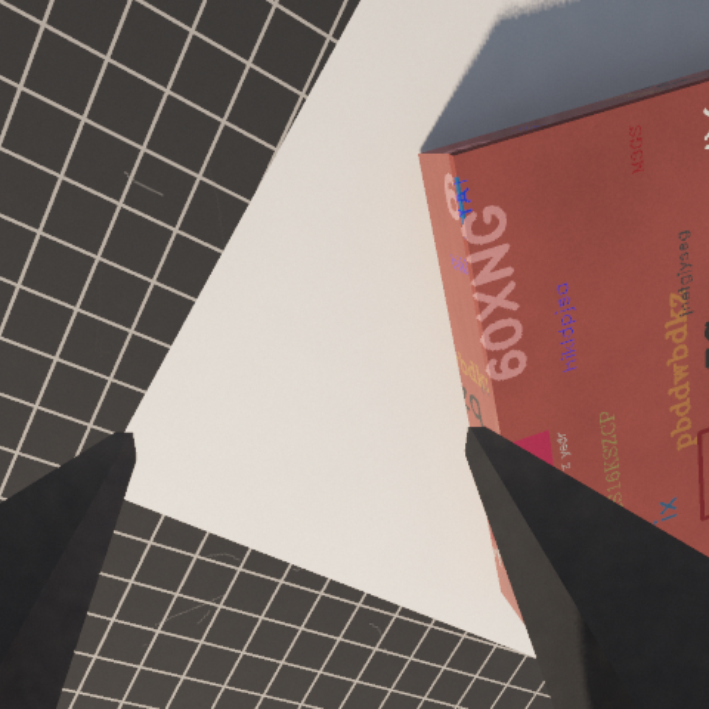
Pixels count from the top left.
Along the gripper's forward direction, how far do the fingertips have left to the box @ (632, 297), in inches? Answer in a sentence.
To be level with the box, the gripper must still advance 2.7 in.

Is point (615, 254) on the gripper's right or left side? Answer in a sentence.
With respect to the fingers, point (615, 254) is located on the right.

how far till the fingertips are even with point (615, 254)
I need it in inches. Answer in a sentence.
The gripper's remaining advance to be level with point (615, 254) is 2.7 in.

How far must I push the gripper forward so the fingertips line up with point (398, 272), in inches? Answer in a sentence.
Only counting the approach direction, point (398, 272) is forward of the fingertip plane by 3.2 in.

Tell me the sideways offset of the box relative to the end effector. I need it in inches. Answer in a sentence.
The off-center distance of the box from the gripper centerline is 3.7 in to the right.

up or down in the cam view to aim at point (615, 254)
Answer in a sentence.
In this camera frame, the fingers aim at point (615, 254) once they move up.

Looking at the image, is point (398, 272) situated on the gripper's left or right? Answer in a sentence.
In the photo, point (398, 272) is found to the right of the gripper.

